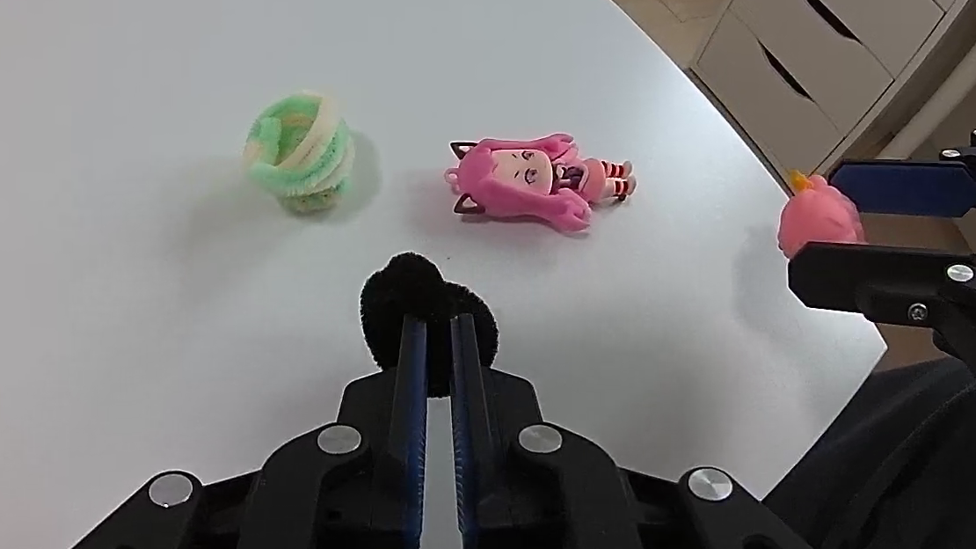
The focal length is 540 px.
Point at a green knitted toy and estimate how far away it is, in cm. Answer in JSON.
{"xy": [297, 155], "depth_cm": 14.8}
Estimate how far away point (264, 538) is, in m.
0.057
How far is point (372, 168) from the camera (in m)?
0.188
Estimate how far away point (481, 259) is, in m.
0.173
